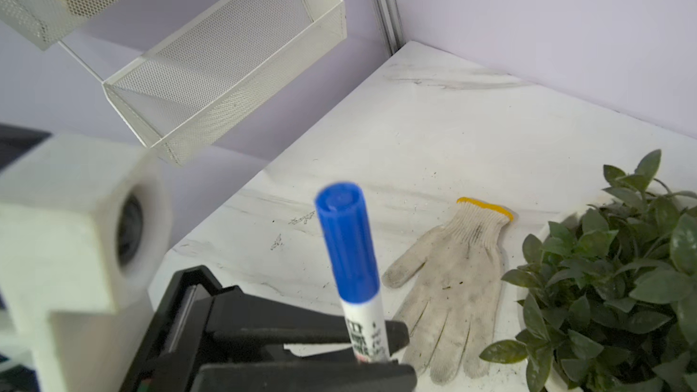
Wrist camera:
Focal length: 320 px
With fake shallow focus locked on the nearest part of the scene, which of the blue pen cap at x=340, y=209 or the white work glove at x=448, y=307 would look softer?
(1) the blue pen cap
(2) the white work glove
2
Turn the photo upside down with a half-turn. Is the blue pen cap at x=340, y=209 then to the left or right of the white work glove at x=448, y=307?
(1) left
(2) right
2
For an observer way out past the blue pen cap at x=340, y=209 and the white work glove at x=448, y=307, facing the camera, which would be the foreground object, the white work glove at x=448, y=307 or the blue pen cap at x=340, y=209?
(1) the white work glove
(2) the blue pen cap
1
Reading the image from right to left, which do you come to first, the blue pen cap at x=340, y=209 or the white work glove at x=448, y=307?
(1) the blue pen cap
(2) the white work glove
2
